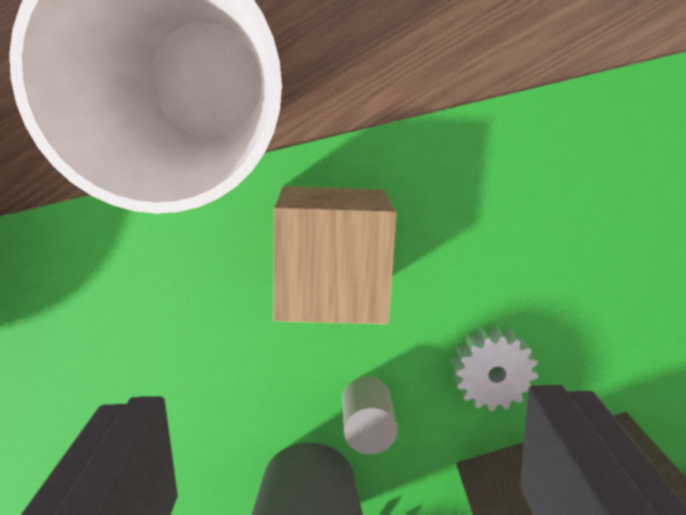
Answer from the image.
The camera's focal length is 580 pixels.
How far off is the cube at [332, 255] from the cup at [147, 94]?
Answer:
approximately 100 millimeters
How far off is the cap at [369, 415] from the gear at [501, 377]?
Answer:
approximately 68 millimeters
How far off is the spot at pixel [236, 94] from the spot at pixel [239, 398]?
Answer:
approximately 146 millimeters
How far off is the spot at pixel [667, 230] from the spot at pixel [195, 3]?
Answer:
approximately 227 millimeters
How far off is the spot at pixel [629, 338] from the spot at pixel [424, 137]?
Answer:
approximately 144 millimeters
